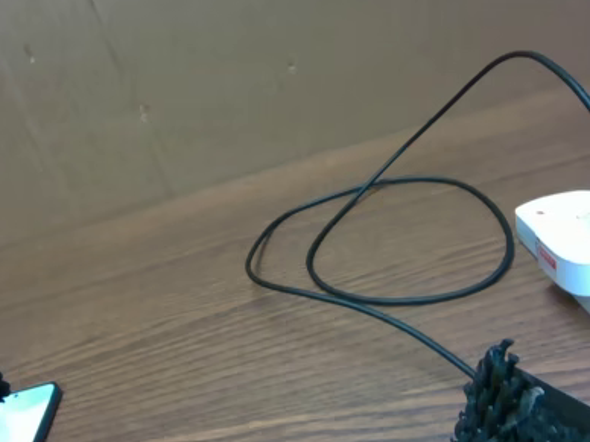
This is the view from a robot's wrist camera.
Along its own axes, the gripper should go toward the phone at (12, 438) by 16.0 cm to the left and 23.3 cm down.
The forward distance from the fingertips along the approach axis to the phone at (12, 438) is 17.8 cm.
